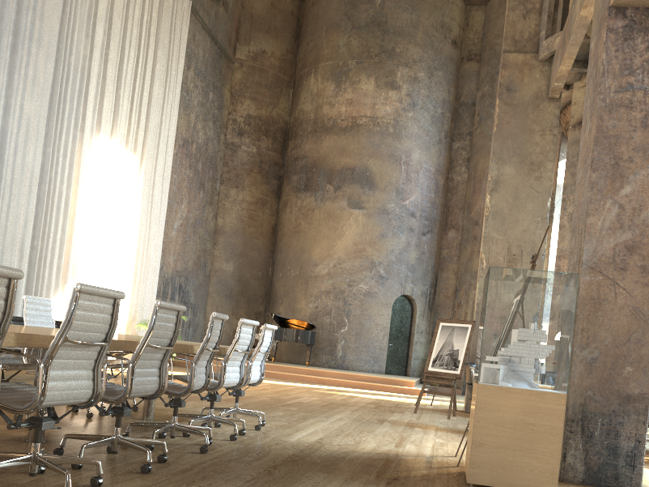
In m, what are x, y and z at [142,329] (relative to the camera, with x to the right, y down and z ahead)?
(-4.13, 1.94, 15.97)

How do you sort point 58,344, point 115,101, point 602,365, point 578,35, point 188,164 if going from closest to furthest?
point 58,344 → point 602,365 → point 578,35 → point 115,101 → point 188,164

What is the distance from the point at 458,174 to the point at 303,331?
7.10 metres

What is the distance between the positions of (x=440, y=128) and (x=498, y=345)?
40837 mm

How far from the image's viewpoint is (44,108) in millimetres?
11842

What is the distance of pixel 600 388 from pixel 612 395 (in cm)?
11

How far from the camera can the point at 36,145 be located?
1164 cm

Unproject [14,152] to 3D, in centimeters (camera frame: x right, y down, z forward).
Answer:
(-479, -139, 1111)

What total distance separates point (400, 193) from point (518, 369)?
1245 centimetres

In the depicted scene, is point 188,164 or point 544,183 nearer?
point 544,183

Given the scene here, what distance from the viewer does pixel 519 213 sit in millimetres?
12822

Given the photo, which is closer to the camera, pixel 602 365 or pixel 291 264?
pixel 602 365

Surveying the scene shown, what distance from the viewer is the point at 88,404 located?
3.64 meters

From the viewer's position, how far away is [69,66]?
12523mm

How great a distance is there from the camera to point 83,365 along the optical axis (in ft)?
11.6

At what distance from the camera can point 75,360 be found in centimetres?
346

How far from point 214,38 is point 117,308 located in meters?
17.0

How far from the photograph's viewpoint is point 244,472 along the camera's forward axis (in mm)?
4397

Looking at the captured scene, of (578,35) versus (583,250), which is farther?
(578,35)

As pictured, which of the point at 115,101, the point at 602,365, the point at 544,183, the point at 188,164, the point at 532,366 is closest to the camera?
the point at 602,365

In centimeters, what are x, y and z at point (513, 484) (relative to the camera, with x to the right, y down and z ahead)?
(129, 164, 473)

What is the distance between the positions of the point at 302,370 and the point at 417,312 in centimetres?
452

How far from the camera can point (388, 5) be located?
2082 cm
